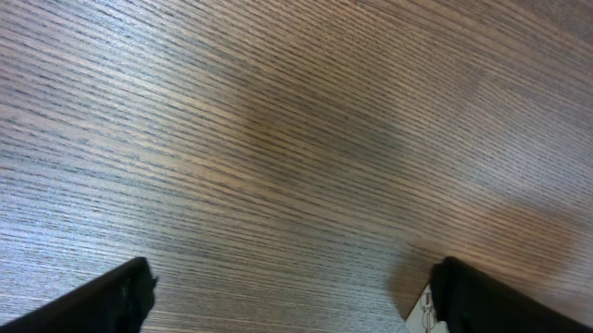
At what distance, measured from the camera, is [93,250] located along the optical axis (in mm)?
129

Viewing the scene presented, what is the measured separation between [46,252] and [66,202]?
0.024m

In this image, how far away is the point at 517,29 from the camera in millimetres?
143

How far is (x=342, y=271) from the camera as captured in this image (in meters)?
0.160

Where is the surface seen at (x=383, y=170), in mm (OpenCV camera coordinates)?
(42, 2, 148)

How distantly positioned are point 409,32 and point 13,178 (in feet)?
0.564

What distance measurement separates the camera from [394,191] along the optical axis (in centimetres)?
15.3

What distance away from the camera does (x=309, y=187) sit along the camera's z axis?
0.466 ft

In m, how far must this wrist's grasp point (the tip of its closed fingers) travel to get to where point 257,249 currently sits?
0.054

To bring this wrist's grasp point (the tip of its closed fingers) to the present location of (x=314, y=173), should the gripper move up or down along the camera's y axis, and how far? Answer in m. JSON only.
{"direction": "up", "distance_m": 0.031}

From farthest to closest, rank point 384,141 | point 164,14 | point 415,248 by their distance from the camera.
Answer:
point 415,248 > point 384,141 > point 164,14

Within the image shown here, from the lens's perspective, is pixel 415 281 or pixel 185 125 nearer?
pixel 185 125

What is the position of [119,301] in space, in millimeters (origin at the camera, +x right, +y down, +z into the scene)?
(-47, 35, 79)

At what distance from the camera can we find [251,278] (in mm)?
149

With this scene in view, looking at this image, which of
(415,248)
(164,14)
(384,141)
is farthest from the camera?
(415,248)

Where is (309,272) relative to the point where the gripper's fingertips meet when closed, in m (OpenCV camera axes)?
(0.007, 0.021, 0.060)

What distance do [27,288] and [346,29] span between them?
0.175m

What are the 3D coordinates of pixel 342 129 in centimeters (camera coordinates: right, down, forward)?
(2.0, -1.8, 13.8)

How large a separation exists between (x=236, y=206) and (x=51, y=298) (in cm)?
9.0

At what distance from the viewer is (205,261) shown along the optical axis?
14.1 cm

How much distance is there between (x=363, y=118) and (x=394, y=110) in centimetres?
1.6

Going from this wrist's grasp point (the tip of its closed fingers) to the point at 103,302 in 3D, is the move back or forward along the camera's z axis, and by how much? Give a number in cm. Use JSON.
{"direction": "back", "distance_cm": 2.3}

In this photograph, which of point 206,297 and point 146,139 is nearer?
point 146,139

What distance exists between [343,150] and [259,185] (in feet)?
0.137

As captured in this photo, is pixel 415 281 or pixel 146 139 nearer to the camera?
pixel 146 139

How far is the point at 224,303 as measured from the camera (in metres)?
0.150

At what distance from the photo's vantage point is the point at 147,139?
0.398 ft
